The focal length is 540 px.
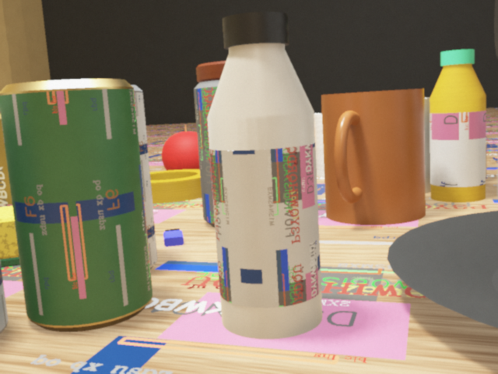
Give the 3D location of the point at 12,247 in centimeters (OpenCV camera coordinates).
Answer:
(-17.1, 4.3, 39.2)

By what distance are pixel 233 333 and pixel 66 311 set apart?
0.082 m

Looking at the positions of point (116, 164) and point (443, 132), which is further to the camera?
point (443, 132)

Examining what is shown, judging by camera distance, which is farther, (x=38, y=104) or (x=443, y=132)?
(x=443, y=132)

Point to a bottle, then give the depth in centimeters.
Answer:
[457,131], 51.1 centimeters

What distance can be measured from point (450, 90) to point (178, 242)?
29.2 centimetres

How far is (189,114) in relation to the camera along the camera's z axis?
11.242ft

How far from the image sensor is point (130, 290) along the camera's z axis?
0.904 feet

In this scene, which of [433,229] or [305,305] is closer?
[305,305]

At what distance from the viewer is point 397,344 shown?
0.235 meters

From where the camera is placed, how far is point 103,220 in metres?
0.263

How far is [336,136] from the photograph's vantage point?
418 mm

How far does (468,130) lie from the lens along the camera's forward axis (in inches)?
20.04

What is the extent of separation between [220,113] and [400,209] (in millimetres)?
255

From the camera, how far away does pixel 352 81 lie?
3.083 meters

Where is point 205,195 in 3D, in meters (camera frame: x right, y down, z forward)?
(-0.037, 0.008, 0.471)

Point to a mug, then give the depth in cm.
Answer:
[374,157], 44.2 cm

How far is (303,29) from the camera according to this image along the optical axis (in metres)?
3.120

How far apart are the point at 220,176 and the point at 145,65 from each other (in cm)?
337.2
